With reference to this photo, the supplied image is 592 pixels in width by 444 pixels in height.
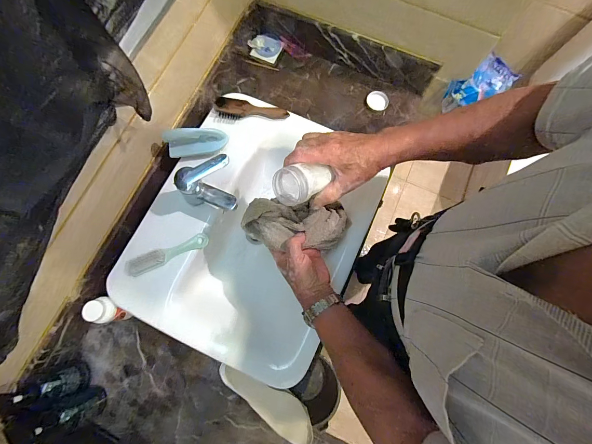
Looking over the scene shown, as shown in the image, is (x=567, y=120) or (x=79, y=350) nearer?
(x=567, y=120)

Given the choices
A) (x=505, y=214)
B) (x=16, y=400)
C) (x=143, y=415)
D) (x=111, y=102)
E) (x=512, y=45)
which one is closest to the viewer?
(x=505, y=214)

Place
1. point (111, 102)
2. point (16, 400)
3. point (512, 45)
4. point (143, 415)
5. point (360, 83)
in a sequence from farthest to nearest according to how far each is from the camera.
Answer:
1. point (512, 45)
2. point (360, 83)
3. point (143, 415)
4. point (16, 400)
5. point (111, 102)

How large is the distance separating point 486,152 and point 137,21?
1.867ft

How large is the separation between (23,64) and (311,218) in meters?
0.418

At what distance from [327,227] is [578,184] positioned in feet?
1.132

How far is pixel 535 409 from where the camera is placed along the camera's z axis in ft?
0.571

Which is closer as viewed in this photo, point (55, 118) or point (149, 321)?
point (55, 118)

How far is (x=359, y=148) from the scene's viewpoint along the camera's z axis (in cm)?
41.8

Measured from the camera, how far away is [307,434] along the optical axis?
59.0 centimetres

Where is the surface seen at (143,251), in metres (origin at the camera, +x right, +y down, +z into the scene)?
(-0.309, 0.059, 0.588)

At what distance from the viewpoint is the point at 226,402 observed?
2.068 ft

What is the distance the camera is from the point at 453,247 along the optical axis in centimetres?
30.5

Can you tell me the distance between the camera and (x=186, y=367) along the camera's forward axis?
64.8 cm

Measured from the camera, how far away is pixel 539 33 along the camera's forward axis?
1056 millimetres

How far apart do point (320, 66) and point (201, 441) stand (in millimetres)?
967

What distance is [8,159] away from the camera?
34.9cm

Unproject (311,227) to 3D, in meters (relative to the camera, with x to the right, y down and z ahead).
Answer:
(0.028, 0.010, 0.508)

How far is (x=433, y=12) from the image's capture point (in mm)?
615

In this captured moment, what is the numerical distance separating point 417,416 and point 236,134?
24.10 inches

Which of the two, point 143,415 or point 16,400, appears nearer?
point 16,400

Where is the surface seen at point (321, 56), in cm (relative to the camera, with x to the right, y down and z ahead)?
(7.2, -46.0, 81.0)

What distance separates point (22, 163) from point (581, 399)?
0.566 metres
